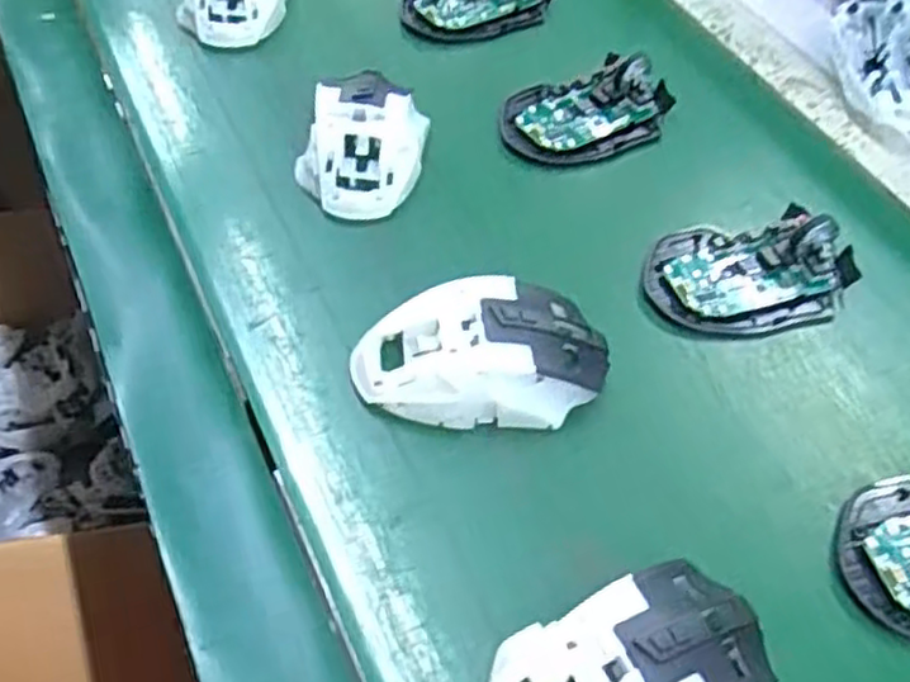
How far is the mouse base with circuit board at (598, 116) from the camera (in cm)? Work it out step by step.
Edges: (507, 148), (664, 81)
Real size ≈ 10.5 cm
Size in the image = sqrt((664 - 507)^2 + (148 - 81)^2) = 171 px
Focal length ≈ 880 px
Depth = focal length * real size / size in the image = 880 * 10.5 / 171 = 54.0 cm
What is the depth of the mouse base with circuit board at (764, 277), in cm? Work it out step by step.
Edges: (645, 300), (853, 251)
Real size ≈ 11.3 cm
Size in the image = sqrt((853 - 645)^2 + (300 - 251)^2) = 214 px
Depth = focal length * real size / size in the image = 880 * 11.3 / 214 = 46.5 cm
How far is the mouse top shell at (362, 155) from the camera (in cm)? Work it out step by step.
Edges: (364, 70), (364, 221)
Real size ≈ 8.4 cm
Size in the image = 221 - 70 = 151 px
Depth = focal length * real size / size in the image = 880 * 8.4 / 151 = 49.0 cm
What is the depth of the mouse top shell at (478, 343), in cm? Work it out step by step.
Edges: (350, 352), (609, 352)
Real size ≈ 11.8 cm
Size in the image = 609 - 350 = 259 px
Depth = focal length * real size / size in the image = 880 * 11.8 / 259 = 40.1 cm
